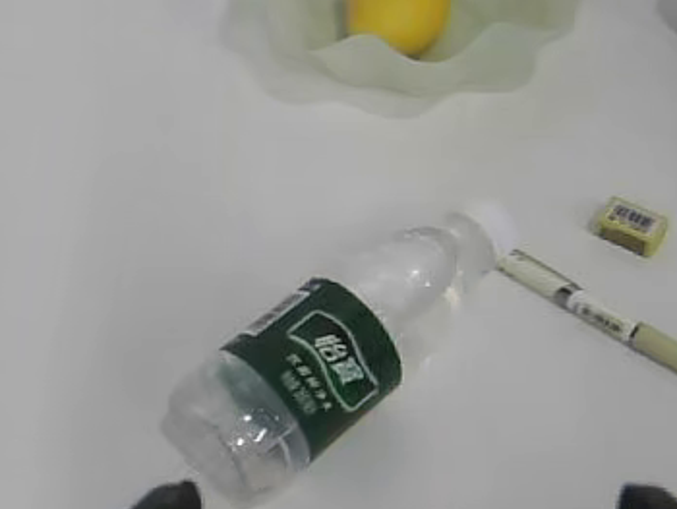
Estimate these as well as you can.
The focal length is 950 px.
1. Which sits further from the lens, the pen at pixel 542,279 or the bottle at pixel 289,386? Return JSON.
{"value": "pen"}
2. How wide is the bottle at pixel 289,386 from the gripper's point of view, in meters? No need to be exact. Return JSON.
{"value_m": 0.06}
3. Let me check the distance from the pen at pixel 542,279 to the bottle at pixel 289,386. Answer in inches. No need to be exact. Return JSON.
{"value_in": 6}
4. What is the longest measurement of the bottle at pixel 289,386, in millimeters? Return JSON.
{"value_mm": 183}
